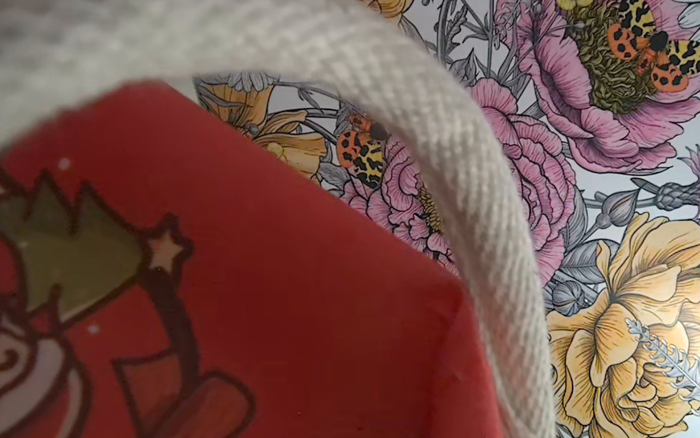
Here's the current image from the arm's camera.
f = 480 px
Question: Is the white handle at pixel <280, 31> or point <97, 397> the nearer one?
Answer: The white handle at pixel <280, 31>.

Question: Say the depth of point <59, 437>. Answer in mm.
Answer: 93 mm.

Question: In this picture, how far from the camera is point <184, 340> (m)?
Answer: 0.103 m.

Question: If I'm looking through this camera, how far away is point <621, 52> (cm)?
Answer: 65.9 cm.

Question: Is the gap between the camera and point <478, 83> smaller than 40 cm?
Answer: No.

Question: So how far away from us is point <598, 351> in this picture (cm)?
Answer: 72.0 cm.

